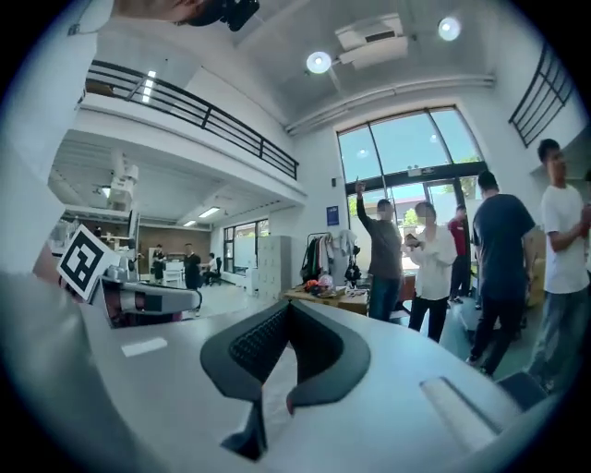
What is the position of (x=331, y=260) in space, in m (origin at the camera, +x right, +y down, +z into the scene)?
(0.789, 0.554, 2.771)

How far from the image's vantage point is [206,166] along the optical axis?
1600 millimetres

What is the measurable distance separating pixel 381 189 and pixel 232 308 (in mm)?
4452

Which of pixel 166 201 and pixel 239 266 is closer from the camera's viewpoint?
pixel 166 201

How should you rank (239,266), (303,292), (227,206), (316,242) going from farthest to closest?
(239,266), (227,206), (316,242), (303,292)

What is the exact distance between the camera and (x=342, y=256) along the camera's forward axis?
2741 millimetres

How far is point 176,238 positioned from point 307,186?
578.1cm

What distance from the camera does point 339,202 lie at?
3.055 m

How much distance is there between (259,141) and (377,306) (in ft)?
11.562

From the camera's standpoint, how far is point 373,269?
140.5 centimetres

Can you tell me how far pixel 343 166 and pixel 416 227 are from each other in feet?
7.286

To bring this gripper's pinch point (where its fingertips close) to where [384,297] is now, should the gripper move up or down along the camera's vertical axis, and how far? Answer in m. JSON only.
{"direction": "down", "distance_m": 0.649}

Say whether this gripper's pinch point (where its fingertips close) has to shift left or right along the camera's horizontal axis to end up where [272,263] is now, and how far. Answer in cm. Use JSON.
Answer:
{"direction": "left", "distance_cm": 51.9}

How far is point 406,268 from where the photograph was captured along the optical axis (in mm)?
2400

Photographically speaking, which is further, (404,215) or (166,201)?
(166,201)

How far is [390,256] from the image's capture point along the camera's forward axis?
1.310 m

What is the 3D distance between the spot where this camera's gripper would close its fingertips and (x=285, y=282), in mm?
3559

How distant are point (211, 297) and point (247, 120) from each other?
15.473 feet

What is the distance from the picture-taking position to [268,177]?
8.254ft

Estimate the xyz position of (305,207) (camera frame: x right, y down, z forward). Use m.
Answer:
(0.306, -0.664, 3.570)

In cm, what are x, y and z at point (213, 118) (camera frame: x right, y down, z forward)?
(-140.5, -202.1, 186.3)

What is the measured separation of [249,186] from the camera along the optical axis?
231.3 cm

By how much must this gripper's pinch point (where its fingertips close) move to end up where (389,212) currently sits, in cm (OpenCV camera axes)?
(108.4, -27.8, 127.9)

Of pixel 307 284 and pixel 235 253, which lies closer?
pixel 307 284

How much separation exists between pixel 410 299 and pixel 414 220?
173.3cm

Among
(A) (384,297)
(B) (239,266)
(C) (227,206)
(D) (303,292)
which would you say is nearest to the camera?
(A) (384,297)

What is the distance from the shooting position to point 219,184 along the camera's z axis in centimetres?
253.0
